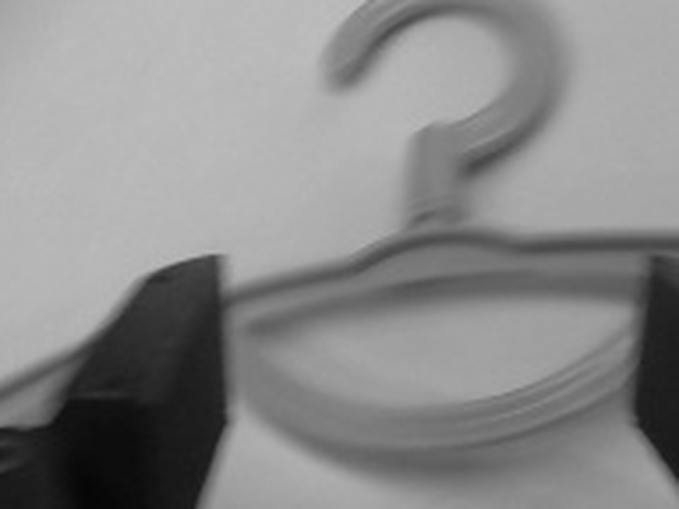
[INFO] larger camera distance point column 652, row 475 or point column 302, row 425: point column 302, row 425
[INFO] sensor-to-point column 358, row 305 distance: 7.7 inches
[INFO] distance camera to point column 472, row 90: 8.2 inches
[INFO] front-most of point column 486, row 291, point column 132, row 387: point column 132, row 387
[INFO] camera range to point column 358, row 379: 7.4 inches
